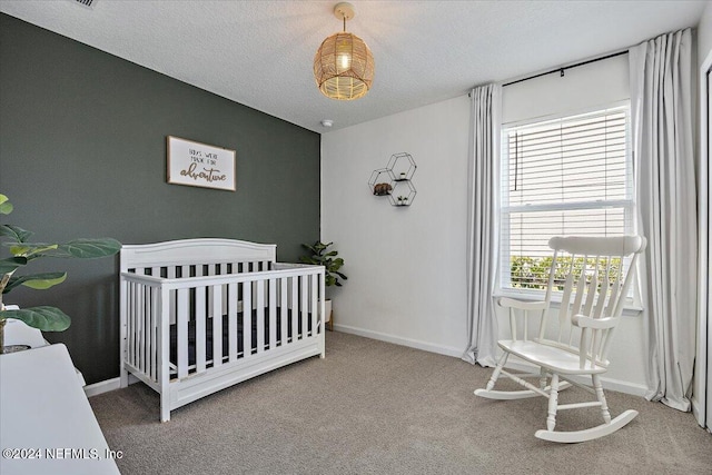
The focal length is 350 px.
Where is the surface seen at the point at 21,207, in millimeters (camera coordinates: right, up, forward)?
(-1947, 175, 2062)

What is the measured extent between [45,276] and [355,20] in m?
1.94

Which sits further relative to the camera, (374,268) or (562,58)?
(374,268)

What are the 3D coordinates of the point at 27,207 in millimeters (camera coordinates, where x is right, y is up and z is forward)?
(-1931, 176, 2080)

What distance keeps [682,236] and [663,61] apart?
1.08 metres

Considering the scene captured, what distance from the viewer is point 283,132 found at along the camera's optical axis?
145 inches

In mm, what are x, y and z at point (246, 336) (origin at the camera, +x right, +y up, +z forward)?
(-757, -684, 2447)

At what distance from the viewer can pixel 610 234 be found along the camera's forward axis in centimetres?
246

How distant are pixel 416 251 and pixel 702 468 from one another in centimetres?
224

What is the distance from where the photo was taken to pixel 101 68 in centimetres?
238

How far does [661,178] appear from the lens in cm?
218

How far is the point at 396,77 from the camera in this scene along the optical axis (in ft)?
9.02

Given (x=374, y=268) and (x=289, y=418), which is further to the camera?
(x=374, y=268)

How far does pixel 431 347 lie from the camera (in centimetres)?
326

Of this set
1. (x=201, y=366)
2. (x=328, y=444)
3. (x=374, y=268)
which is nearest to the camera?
(x=328, y=444)

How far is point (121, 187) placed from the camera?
8.16ft

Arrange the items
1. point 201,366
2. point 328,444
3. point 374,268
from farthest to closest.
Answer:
point 374,268
point 201,366
point 328,444

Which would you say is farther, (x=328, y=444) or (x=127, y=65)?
(x=127, y=65)

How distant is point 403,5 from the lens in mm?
1919

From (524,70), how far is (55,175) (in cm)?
329

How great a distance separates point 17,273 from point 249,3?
2.08 m

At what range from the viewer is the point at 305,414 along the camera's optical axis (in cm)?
209

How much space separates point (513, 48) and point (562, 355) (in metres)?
1.96
